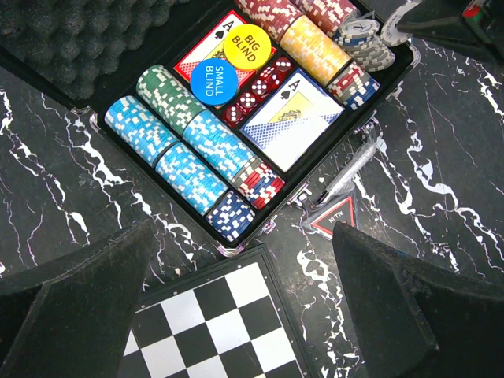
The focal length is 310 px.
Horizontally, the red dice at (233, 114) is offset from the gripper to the left.
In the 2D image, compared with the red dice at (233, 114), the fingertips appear lower.
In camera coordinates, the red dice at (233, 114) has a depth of 32.4 cm.
